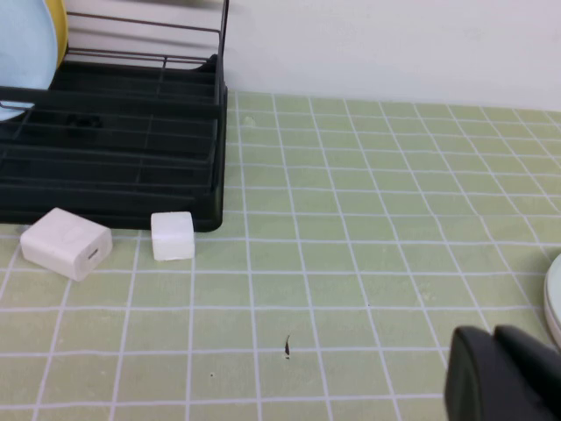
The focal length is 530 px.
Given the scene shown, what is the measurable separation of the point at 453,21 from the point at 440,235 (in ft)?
1.015

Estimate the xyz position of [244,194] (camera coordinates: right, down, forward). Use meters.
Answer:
(-0.037, -0.029, 0.560)

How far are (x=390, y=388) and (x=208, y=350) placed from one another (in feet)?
0.483

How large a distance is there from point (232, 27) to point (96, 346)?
1.443 feet

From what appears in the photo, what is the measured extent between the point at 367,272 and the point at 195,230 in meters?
0.170

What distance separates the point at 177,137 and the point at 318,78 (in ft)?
0.814

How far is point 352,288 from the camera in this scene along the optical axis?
49.1cm

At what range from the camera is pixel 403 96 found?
0.762 m

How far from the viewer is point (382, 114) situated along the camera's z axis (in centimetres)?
73.0

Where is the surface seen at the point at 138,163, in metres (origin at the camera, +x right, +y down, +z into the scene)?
(-0.138, -0.058, 0.526)

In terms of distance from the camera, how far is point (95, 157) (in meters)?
0.526

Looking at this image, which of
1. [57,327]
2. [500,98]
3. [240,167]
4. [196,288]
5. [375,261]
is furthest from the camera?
[500,98]

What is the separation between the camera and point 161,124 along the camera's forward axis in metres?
0.591

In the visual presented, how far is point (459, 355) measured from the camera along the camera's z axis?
110 millimetres

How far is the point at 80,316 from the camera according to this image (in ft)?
1.373

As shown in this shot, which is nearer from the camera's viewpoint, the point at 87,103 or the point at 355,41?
the point at 87,103

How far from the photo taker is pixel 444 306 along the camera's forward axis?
49.6cm

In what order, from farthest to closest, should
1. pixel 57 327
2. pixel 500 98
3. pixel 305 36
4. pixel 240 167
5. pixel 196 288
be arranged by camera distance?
pixel 500 98 > pixel 305 36 > pixel 240 167 > pixel 196 288 > pixel 57 327

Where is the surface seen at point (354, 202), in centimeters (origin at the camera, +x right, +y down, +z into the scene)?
(8.3, -2.2, 58.3)

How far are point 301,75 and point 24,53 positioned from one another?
1.133 ft

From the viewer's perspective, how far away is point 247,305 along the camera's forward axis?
0.455 m

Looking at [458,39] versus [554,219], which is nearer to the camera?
[554,219]

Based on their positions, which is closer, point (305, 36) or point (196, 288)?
point (196, 288)
